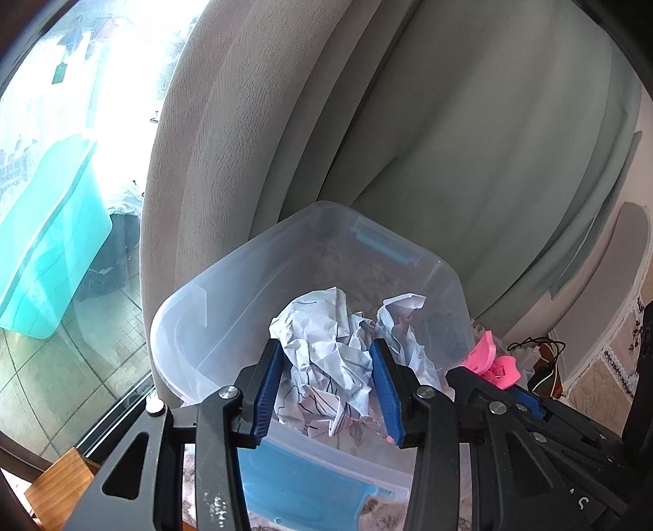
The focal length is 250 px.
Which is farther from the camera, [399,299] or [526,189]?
[526,189]

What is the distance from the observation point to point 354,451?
239 millimetres

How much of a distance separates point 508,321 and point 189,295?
0.699 metres

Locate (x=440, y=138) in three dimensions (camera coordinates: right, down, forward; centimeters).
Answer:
(20.4, -25.2, 36.0)

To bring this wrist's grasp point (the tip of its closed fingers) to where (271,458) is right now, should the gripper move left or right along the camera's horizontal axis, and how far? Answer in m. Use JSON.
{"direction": "left", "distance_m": 0.028}

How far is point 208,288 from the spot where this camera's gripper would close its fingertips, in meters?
0.078

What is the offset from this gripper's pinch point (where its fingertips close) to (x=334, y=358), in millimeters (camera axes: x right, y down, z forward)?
(4, -1, -24)

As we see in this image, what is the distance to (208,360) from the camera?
0.539 ft

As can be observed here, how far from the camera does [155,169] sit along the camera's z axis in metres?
0.143

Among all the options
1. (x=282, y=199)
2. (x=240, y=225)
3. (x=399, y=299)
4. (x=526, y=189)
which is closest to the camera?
(x=399, y=299)

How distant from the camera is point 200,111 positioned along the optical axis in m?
0.128

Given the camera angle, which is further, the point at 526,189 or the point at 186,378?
the point at 526,189

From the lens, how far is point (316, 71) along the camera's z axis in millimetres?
172

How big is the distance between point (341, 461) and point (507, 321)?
654 millimetres

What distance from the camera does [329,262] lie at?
369 mm

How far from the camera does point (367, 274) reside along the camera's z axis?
0.362 m

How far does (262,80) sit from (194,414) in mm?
189

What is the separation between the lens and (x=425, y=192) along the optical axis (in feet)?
1.429

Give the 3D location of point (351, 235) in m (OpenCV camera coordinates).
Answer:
(0.035, -0.063, 0.342)

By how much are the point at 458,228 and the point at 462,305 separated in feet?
0.919

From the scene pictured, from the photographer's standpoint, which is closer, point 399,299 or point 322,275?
point 399,299

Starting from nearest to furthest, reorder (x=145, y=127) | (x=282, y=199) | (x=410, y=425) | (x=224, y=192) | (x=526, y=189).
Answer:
1. (x=410, y=425)
2. (x=224, y=192)
3. (x=282, y=199)
4. (x=526, y=189)
5. (x=145, y=127)

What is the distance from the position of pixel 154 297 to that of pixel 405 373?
22.7 cm

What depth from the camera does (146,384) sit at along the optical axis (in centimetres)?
56.8

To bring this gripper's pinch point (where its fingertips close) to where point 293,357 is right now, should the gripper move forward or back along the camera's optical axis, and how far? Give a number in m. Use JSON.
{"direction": "back", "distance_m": 0.020}

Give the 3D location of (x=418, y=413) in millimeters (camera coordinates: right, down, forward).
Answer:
(32, 45, 73)

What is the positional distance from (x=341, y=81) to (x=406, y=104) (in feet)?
0.416
